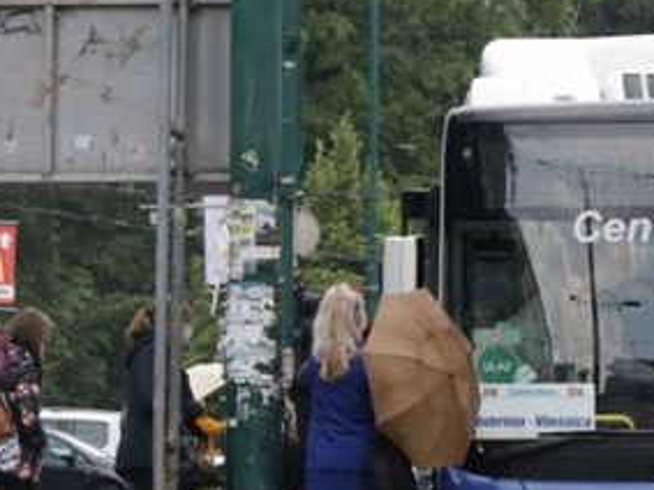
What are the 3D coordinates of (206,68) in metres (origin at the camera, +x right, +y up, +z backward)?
(-0.59, 0.86, -17.31)

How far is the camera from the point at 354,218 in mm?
60678

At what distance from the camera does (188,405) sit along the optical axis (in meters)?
20.4

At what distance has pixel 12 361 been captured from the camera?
16.8 metres

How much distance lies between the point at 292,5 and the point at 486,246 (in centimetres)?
1405

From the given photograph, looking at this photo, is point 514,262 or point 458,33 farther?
point 458,33

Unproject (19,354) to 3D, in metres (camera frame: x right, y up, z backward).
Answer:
(-1.48, -0.53, -16.98)

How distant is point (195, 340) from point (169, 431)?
41072mm

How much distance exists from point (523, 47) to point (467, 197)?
143 cm

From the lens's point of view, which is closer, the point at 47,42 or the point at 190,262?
the point at 47,42

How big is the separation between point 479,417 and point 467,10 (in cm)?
5365

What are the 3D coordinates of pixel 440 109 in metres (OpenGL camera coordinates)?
(2.22, 2.65, -69.71)

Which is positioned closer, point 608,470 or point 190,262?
point 608,470

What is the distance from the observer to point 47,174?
17214 millimetres

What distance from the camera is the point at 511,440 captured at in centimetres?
1629

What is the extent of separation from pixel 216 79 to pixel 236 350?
1364mm

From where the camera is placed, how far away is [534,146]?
16.8m

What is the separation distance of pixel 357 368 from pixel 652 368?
1.64 m

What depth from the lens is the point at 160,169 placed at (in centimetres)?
1674

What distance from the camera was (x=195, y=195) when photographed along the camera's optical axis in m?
17.9

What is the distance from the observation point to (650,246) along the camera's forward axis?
54.5 feet
